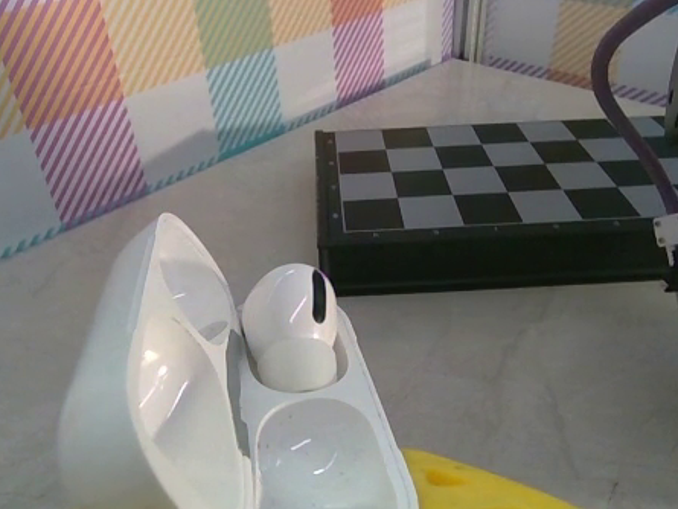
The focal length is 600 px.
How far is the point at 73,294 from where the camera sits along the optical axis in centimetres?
42.2

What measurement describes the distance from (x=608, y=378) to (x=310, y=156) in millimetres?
347

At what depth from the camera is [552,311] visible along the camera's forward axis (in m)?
0.39

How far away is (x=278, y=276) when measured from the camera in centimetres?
9.3

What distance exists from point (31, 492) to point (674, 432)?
1.084ft

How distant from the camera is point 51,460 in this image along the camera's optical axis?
12.11 inches

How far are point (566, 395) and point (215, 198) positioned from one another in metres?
0.33

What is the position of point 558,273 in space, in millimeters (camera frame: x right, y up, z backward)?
(150, -13, -413)

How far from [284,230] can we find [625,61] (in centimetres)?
51.8

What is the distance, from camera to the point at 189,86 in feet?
1.85

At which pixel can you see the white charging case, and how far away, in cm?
[326, 508], 6.9 cm

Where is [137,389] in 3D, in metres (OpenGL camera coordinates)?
(-0.019, -0.013, -0.056)

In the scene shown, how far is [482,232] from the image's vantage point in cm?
39.6

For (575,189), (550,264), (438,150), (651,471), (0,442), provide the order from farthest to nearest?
(438,150)
(575,189)
(550,264)
(0,442)
(651,471)

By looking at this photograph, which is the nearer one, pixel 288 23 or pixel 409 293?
pixel 409 293

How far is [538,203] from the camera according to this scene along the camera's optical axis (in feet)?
1.39

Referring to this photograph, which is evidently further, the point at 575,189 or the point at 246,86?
the point at 246,86

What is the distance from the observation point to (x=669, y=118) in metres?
0.26
